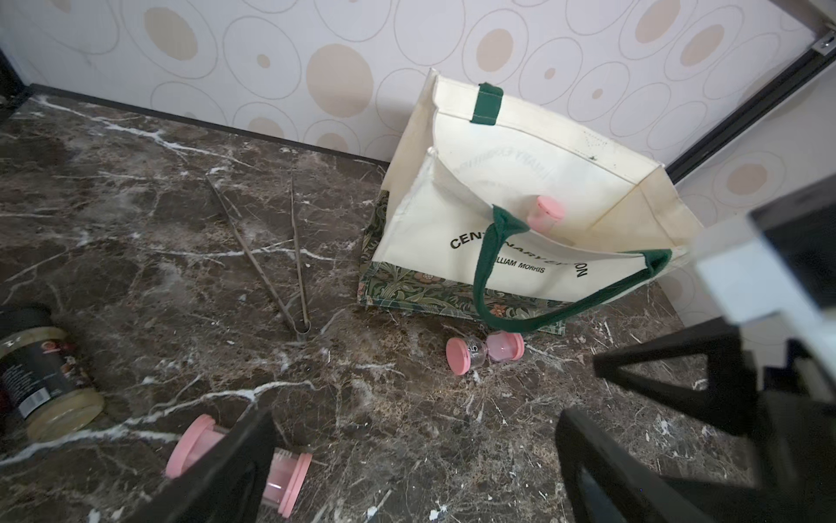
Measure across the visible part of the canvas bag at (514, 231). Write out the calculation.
True size ≈ 29.3 cm
Endpoints: (385, 176), (640, 285)
Size in pixels = sqrt((640 - 385)^2 + (285 - 176)^2) = 277 px
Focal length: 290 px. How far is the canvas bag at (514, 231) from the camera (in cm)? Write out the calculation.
Distance = focal length * true size / size in pixels = 290 * 29.3 / 277 = 30.7 cm
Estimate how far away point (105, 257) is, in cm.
31.3
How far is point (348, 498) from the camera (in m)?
0.278
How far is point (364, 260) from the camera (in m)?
0.416
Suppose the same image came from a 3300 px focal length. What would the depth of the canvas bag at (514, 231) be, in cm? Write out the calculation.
Distance = focal length * true size / size in pixels = 3300 * 29.3 / 277 = 349.1 cm
